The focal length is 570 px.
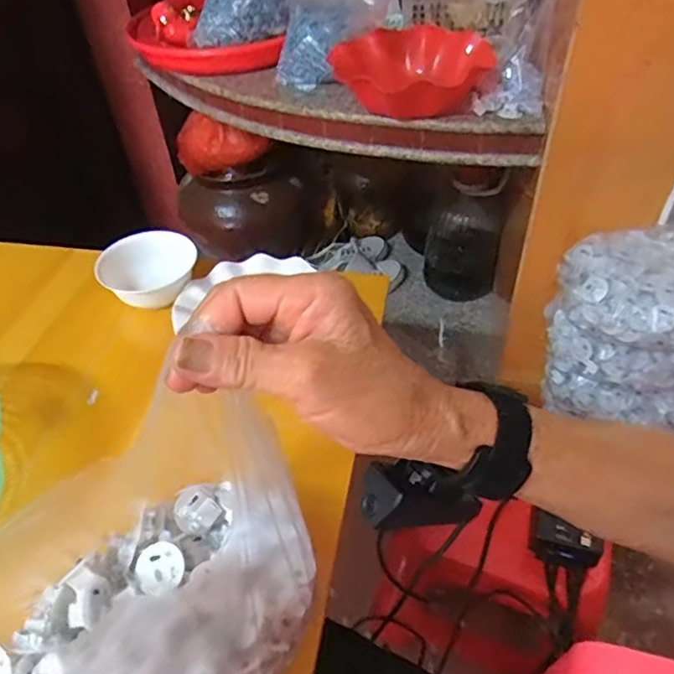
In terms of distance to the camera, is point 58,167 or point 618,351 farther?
point 58,167

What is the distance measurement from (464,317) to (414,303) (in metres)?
0.118

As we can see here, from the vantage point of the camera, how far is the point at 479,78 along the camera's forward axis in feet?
2.689

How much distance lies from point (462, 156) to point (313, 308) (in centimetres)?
66.0

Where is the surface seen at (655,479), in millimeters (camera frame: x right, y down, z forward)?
(173, 77, 313)

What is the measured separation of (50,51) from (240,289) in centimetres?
115.4

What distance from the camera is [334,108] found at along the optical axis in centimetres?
86.9

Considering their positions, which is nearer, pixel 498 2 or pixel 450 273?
pixel 498 2

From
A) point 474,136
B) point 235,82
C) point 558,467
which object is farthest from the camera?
point 235,82

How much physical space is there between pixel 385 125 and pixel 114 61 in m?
0.695

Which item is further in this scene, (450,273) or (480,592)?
(450,273)

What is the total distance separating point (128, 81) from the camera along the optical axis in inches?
47.97

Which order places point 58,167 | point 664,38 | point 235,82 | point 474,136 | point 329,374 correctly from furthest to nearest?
1. point 58,167
2. point 235,82
3. point 474,136
4. point 664,38
5. point 329,374

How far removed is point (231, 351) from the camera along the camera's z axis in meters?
0.248

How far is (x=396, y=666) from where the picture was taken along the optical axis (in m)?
0.479

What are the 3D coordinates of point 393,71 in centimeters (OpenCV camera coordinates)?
(8.6, -40.3, 87.7)

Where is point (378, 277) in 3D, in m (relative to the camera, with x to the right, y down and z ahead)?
(0.096, -0.139, 1.332)

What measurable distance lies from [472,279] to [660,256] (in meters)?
0.602

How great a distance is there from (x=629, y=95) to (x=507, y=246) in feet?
1.686

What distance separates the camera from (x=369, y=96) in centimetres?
79.3

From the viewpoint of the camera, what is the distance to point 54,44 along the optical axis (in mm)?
1131

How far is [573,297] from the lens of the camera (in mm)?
746

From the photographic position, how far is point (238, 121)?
967mm
